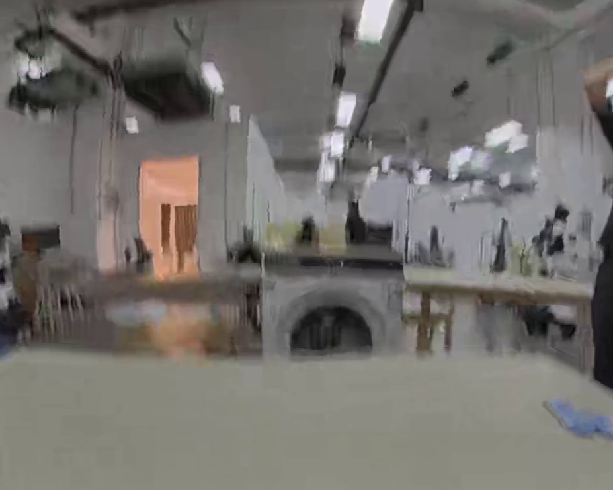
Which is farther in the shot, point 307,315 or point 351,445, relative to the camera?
point 307,315

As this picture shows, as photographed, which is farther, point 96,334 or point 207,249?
point 207,249

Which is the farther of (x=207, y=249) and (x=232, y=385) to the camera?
(x=207, y=249)

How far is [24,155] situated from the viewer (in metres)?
4.743

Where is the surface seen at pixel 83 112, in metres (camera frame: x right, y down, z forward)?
(-3.721, -2.487, 5.618)

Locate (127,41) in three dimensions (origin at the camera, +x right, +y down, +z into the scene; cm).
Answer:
(-300.5, -370.3, 562.0)

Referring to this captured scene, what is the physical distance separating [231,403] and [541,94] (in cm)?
759.6

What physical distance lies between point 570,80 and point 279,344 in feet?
23.969

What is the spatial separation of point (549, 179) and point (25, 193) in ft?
27.876

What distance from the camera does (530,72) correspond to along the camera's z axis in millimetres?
6245

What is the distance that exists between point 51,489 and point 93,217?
6200mm

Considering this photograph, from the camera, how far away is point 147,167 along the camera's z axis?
648.8cm

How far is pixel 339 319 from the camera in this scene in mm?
1544

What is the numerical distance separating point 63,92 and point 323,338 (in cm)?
585.1

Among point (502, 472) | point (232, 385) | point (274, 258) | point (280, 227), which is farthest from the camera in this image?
point (280, 227)

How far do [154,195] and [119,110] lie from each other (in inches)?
68.69

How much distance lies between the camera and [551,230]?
3.775 meters

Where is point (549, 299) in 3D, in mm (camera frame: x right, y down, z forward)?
(1130, 196, 1512)

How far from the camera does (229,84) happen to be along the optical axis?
8.381 m

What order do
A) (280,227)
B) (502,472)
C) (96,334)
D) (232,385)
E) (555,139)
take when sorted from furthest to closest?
(280,227)
(555,139)
(96,334)
(232,385)
(502,472)

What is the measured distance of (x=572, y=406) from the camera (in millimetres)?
611

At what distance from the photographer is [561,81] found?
5.606m

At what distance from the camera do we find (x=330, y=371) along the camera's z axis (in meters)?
0.869
